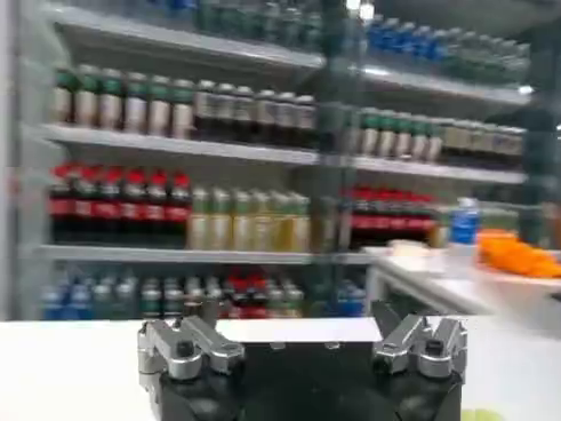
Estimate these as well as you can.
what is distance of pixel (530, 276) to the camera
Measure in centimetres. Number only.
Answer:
107.1
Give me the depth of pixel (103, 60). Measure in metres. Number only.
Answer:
1.419
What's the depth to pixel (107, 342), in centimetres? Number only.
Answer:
47.2
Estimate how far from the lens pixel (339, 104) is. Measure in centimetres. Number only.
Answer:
125.4
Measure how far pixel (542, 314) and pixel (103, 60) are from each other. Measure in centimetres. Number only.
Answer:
157.4
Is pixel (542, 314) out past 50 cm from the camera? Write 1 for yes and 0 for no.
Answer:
1
